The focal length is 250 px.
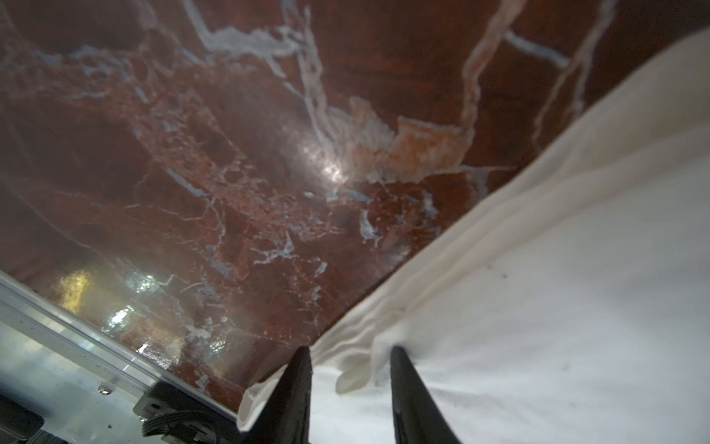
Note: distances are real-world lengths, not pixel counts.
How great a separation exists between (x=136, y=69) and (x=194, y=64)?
0.72 inches

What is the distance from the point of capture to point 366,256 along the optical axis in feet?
0.26

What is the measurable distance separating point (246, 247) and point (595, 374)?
0.12m

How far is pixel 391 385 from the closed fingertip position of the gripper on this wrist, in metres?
0.02

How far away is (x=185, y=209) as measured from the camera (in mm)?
87

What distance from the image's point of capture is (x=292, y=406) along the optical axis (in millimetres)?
69

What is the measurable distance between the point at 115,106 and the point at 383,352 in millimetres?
114

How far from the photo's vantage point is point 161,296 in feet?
0.40

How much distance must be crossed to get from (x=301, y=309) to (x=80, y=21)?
0.10 meters

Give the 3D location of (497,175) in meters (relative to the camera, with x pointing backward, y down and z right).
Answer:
(-0.059, -0.010, 0.034)

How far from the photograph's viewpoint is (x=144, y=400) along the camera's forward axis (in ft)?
0.57

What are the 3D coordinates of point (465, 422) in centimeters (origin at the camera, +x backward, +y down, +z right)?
(-11.1, 8.4, 5.0)

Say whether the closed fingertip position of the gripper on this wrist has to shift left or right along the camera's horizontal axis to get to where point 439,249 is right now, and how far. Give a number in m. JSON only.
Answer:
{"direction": "right", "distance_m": 0.025}

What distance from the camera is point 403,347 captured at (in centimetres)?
9.1

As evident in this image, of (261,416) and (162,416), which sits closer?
(261,416)

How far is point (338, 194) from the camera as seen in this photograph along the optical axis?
0.07 metres

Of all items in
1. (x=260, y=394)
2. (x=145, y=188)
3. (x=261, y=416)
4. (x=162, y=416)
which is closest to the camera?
(x=261, y=416)

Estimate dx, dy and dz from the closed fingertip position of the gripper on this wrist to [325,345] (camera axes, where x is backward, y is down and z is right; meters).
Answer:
(-0.014, -0.001, -0.011)

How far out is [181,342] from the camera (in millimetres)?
143

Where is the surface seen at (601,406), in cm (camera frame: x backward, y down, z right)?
(-8.5, 5.9, 8.5)

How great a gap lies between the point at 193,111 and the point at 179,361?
0.519 ft

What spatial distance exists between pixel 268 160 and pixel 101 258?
0.357 ft

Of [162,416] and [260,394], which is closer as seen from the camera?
[260,394]

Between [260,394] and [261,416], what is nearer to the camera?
[261,416]

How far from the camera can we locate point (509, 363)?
8.2 centimetres

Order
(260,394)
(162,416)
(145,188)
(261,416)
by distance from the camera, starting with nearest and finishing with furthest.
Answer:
(261,416), (145,188), (260,394), (162,416)

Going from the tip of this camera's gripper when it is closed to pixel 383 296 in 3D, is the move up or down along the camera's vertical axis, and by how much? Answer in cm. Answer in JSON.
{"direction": "up", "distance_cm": 2.6}
